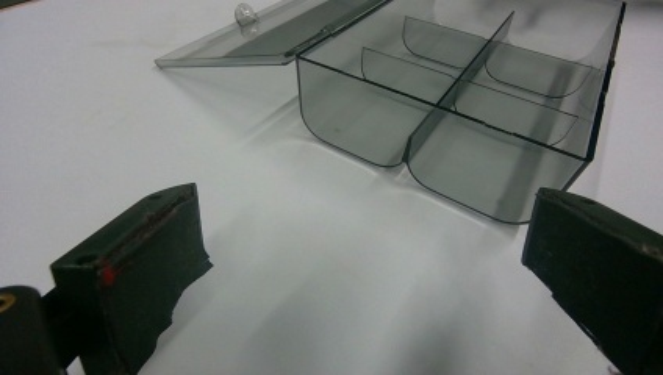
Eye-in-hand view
The depth at the point at (569, 333) is 118 millimeters.
Looking through the camera, the point at (571, 332) is about 118 millimeters away.
The point at (512, 35) lies at roughly 256 millimeters from the camera.
The estimated depth of the point at (144, 82) from the camera is 222 millimeters.
The point at (315, 203) sits 155 millimeters from the camera.
The camera is separated from the point at (2, 239) by 140 millimeters.
From the lens, the point at (609, 97) is about 221 millimeters away.
